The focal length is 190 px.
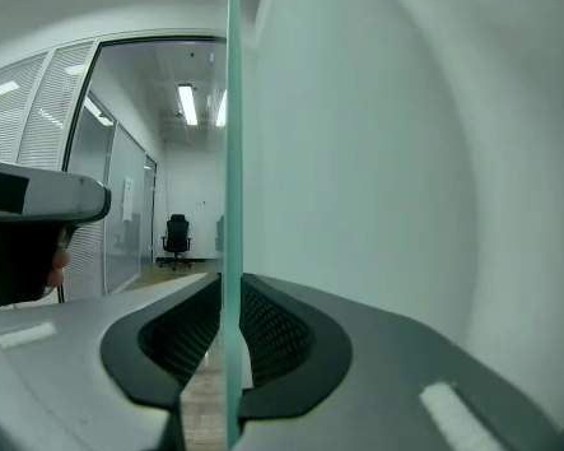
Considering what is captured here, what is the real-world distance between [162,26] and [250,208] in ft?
3.97

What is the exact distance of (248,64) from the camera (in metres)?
0.78

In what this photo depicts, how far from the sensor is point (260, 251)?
83.1 cm

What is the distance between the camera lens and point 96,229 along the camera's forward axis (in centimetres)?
128.0

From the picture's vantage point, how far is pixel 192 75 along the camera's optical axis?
2.13m

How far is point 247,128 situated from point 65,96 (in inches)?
42.72

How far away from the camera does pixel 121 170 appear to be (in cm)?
165.0

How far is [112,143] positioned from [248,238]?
193.3cm

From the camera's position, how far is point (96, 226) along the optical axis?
1.27 m

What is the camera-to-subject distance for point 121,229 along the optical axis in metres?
1.76

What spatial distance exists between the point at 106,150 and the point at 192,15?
1.59 m

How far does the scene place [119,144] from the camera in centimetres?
151.2

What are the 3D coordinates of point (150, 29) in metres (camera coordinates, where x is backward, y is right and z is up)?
(-0.573, -0.702, 1.117)

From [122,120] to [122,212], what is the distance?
112.8 centimetres

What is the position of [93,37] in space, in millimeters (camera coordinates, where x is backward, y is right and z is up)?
(-443, -1101, 1123)

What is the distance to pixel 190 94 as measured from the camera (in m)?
1.88

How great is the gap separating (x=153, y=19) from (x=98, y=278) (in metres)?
2.21

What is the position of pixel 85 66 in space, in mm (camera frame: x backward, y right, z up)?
(-478, -1072, 864)
